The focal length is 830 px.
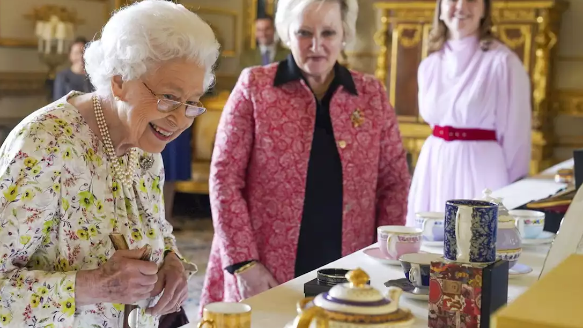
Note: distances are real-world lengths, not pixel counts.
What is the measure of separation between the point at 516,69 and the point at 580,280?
2491 millimetres

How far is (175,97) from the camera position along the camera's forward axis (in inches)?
67.6

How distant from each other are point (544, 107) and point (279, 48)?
7.86 ft

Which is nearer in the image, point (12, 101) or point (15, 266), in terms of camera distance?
point (15, 266)

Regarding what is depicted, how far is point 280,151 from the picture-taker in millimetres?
2367

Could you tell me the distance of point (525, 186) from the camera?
3.28m

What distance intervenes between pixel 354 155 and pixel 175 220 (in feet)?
16.7

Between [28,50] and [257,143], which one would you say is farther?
[28,50]

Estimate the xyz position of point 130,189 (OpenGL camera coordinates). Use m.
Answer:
(-0.34, -0.05, -1.77)

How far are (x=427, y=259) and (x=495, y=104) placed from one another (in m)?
1.99

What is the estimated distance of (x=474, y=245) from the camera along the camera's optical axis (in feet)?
4.67

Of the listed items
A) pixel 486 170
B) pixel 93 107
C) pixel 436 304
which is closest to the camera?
pixel 436 304

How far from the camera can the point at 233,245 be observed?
231 cm

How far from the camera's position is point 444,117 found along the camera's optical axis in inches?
145

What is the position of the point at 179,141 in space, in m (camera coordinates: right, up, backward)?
(-0.90, 0.18, -6.63)

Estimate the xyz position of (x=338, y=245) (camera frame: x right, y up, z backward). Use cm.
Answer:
(14, -24, -242)

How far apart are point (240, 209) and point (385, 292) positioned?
130cm

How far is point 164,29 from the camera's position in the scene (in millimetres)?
1680

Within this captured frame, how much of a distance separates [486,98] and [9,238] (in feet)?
7.97

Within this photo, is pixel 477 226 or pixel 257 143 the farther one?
pixel 257 143

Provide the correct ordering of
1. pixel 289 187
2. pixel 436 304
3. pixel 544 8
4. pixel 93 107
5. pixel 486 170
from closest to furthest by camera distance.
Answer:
pixel 436 304 → pixel 93 107 → pixel 289 187 → pixel 486 170 → pixel 544 8

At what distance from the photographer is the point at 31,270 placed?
5.19ft

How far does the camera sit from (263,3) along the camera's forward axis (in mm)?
7916
